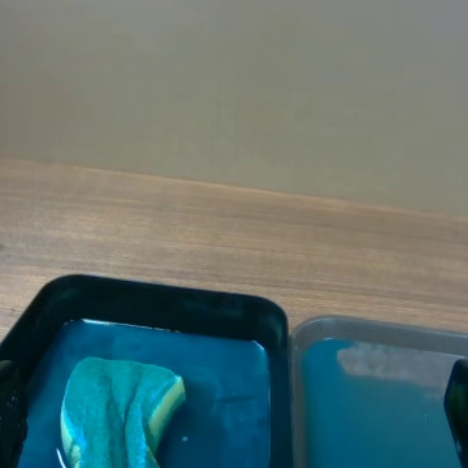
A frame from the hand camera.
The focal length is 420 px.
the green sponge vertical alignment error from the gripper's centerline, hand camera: 123 mm down
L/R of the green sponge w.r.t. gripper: left
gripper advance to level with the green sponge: 111 mm
